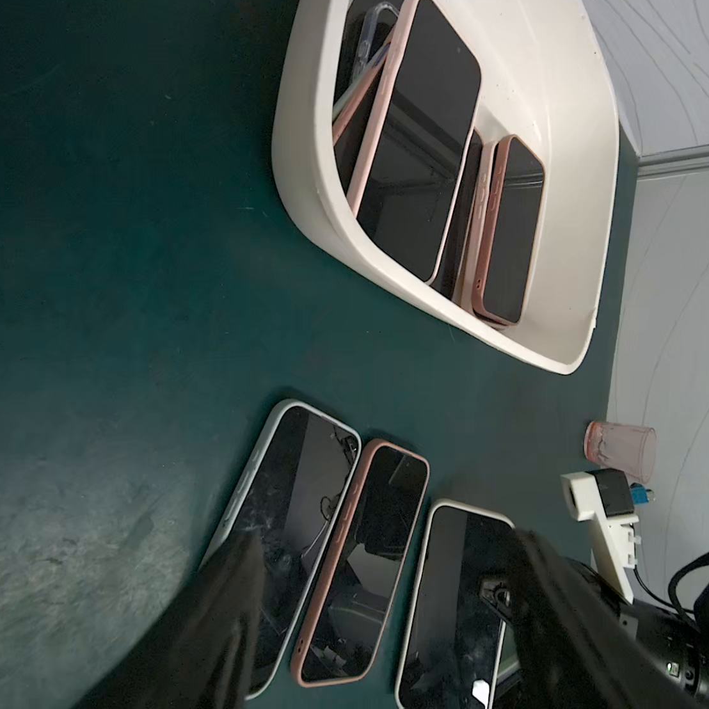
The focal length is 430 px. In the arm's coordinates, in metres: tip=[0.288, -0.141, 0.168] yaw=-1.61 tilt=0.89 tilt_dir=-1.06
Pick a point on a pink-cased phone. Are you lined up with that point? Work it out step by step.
Pink-cased phone: pixel (374, 446)
Where the gripper would land if lowered vertically: (146, 417)
Error right in the picture ≈ 0.142 m
Error up in the picture ≈ -0.047 m
Picture right, in the arm's axes = (cos(yaw), sin(yaw)) = (cos(-1.61), sin(-1.61)) = (-0.039, -0.999)
Picture up, in the arm's axes = (-sin(yaw), cos(yaw)) = (0.999, -0.039)
Move = error right * picture right + error up * picture up = 0.142 * (-0.039, -0.999) + (-0.047) * (0.999, -0.039) = (-0.052, -0.140) m
Target = tip + move = (0.288, -0.141) + (-0.052, -0.140) = (0.236, -0.281) m
Length of the move = sqrt((-0.052)^2 + (-0.140)^2) = 0.149 m
Lined up (within 0.02 m)? 0.149 >= 0.02, so no
